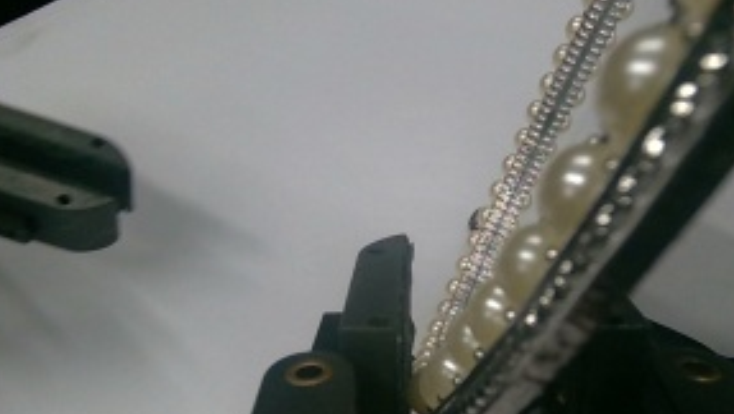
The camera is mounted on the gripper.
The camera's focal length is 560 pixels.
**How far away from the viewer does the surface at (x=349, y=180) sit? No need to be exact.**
approx. 9in

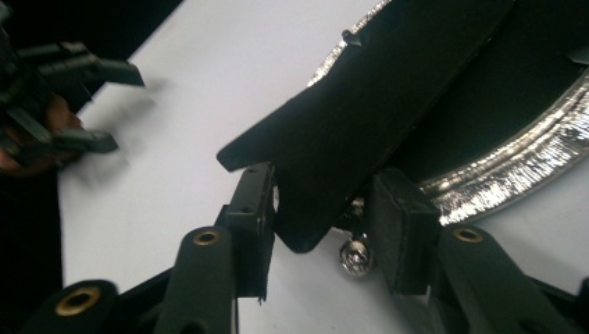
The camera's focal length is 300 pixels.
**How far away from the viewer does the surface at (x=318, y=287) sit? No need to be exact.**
approx. 5in

